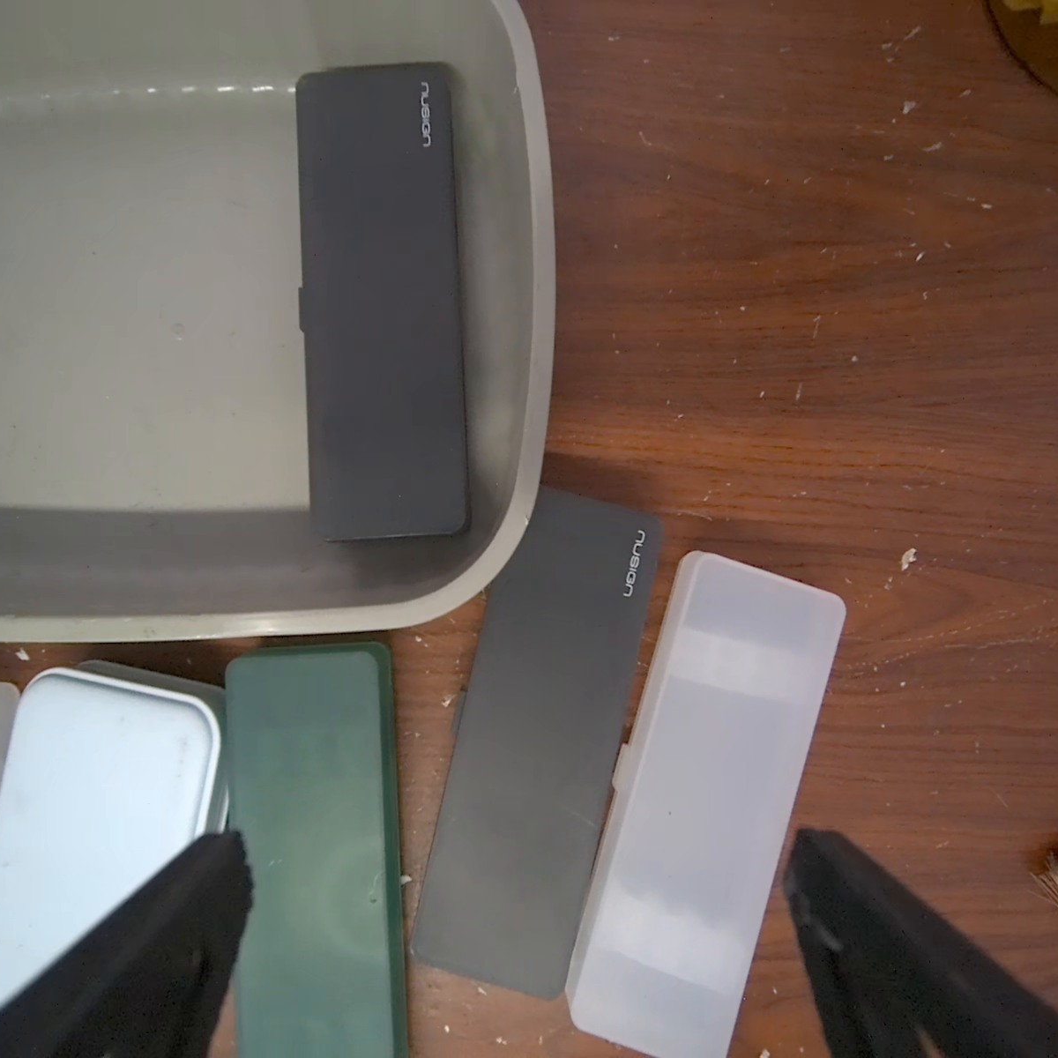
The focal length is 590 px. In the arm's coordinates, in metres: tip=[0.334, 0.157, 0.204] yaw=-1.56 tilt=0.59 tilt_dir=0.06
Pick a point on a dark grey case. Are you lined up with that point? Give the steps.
Dark grey case: at (547, 699)
Spot straight below the gripper: (502, 709)
Gap right in the picture ≈ 0.019 m
Gap up in the picture ≈ 0.004 m
Picture right, in the arm's axes = (cos(yaw), sin(yaw)) = (cos(-1.56), sin(-1.56)) = (0.011, -1.000)
Picture up, in the arm's axes = (-sin(yaw), cos(yaw)) = (1.000, 0.011)
Move = gap right · picture right + gap up · picture up = 0.019 · (0.011, -1.000) + 0.004 · (1.000, 0.011) = (0.004, -0.019) m
Target = tip + move = (0.334, 0.157) + (0.004, -0.019) = (0.338, 0.138) m
Length of the move = √(0.004² + (-0.019)²) = 0.019 m
Lined up (within 0.02 m)? 0.019 < 0.02, so yes
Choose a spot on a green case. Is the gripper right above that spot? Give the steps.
Green case: at (311, 714)
Spot straight below the gripper: (502, 709)
Gap right in the picture ≈ -0.082 m
Gap up in the picture ≈ -0.003 m
Picture right, in the arm's axes = (cos(yaw), sin(yaw)) = (cos(-1.56), sin(-1.56)) = (0.011, -1.000)
Picture up, in the arm's axes = (-sin(yaw), cos(yaw)) = (1.000, 0.011)
Move = gap right · picture right + gap up · picture up = -0.082 · (0.011, -1.000) + (-0.003) · (1.000, 0.011) = (-0.004, 0.082) m
Target = tip + move = (0.334, 0.157) + (-0.004, 0.082) = (0.330, 0.239) m
Length of the move = √((-0.004)² + 0.082²) = 0.082 m
Lined up (within 0.02 m)? 0.082 ≥ 0.02, so no
